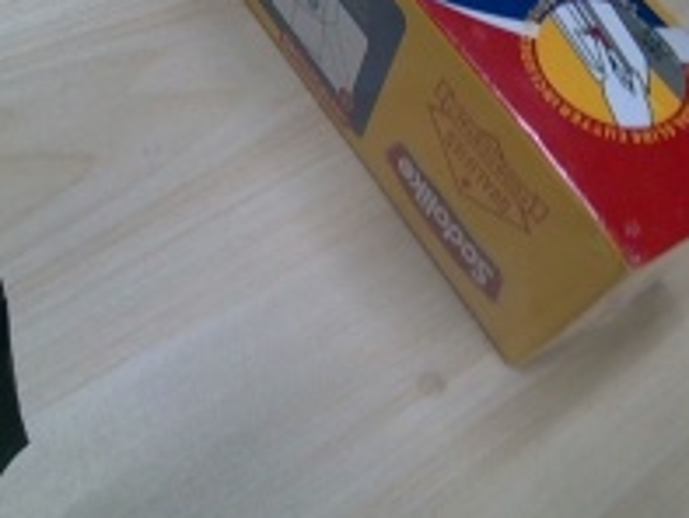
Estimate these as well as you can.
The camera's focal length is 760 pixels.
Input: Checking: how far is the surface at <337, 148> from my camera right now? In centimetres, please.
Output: 19.0 cm
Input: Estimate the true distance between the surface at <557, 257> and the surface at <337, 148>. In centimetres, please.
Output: 6.8 cm
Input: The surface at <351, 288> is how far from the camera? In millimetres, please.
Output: 174 mm
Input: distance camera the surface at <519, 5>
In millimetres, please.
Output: 151 mm
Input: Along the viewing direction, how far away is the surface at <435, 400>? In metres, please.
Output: 0.168 m
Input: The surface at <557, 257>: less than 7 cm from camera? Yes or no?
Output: no
